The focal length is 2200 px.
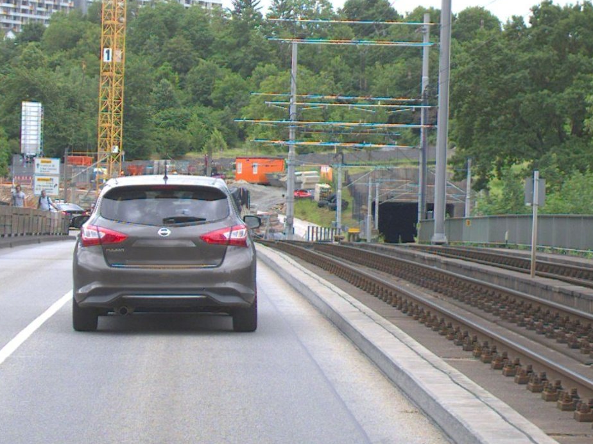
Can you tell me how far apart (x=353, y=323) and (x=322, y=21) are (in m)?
57.3

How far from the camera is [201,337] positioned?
2024 cm

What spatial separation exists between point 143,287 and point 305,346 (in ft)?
5.26

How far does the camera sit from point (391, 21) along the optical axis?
261 feet

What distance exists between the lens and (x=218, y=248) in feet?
65.5

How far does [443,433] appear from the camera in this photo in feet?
42.3

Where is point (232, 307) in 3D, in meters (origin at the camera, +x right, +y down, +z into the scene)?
(-0.59, 0.77, 19.93)

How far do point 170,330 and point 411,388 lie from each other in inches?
228

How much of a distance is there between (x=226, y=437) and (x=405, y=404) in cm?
235

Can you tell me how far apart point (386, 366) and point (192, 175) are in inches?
181

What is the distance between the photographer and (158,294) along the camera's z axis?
65.1ft

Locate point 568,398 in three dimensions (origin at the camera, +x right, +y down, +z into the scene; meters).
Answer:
(1.90, 1.22, 15.39)

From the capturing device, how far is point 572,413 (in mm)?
14683

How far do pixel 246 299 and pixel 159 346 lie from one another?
3.40ft

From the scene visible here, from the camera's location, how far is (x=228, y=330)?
21.2 meters

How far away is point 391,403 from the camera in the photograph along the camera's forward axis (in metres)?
14.5

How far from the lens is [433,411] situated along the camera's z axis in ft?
46.4

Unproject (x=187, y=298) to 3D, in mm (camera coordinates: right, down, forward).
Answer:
(-985, 693, 19871)
